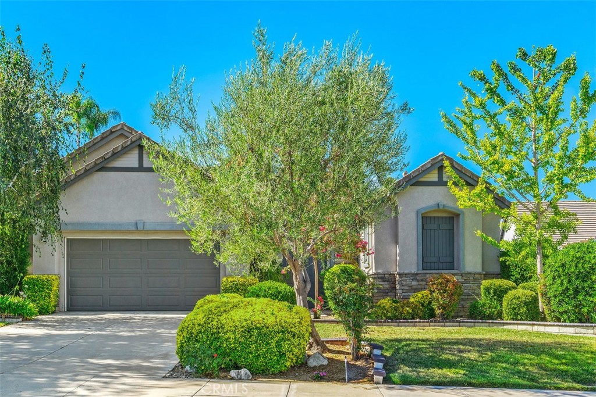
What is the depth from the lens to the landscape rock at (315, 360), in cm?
885.2
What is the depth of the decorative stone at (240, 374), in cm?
809.4
